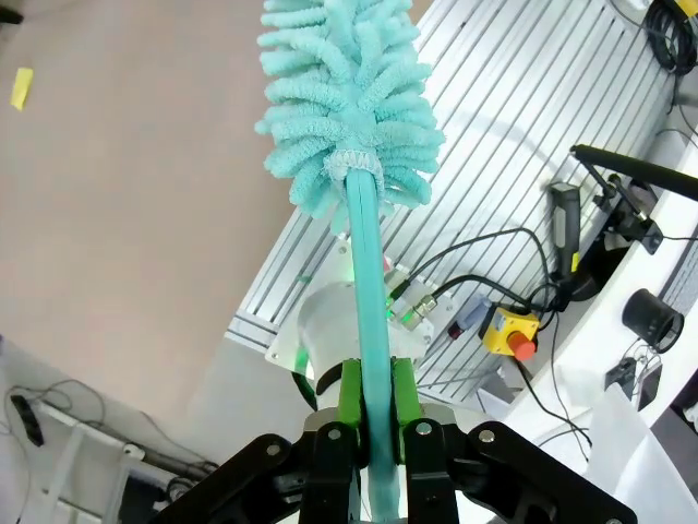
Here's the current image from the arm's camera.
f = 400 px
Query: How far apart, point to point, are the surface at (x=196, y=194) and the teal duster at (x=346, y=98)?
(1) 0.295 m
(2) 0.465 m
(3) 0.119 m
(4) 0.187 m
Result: (1) 0.295 m
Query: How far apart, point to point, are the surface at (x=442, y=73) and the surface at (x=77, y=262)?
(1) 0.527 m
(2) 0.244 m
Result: (1) 0.527 m
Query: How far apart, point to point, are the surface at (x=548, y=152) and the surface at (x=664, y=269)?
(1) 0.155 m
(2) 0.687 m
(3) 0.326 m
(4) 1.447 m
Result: (3) 0.326 m
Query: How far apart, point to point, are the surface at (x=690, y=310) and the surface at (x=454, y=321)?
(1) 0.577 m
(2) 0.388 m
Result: (1) 0.577 m
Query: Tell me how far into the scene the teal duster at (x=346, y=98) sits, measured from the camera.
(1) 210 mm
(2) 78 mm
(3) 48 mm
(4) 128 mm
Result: (4) 128 mm
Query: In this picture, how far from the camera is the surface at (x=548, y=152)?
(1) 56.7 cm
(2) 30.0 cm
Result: (1) 56.7 cm
